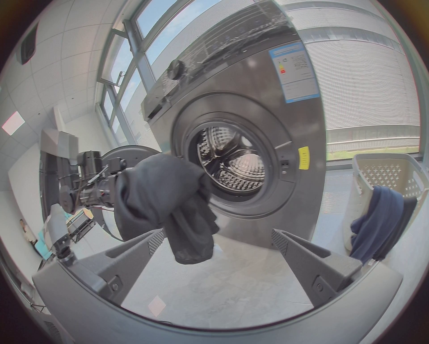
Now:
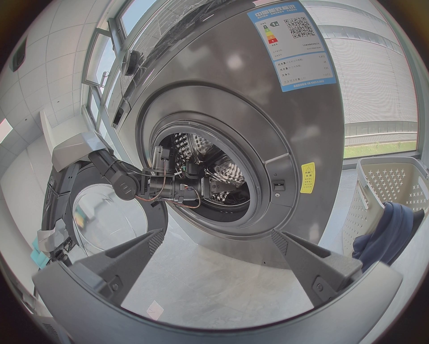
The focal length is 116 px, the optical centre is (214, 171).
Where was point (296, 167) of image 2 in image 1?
[296, 150]
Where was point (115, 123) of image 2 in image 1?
[150, 117]
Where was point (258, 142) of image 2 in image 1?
[271, 134]
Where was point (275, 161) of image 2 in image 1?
[282, 147]
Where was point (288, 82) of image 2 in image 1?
[290, 97]
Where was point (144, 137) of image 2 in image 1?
[179, 130]
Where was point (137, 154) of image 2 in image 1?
[169, 144]
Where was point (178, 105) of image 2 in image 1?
[215, 107]
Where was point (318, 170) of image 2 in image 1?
[310, 152]
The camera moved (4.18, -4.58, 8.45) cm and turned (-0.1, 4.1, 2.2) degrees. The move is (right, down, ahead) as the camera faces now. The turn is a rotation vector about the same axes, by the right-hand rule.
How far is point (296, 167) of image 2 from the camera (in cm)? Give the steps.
Match in image 1: (296, 150)
Lens distortion: too large to triangulate
Estimated depth ≈ 14.5 cm
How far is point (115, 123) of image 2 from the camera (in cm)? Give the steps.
Match in image 1: (150, 117)
Lens distortion: too large to triangulate
Estimated depth ≈ 31.6 cm
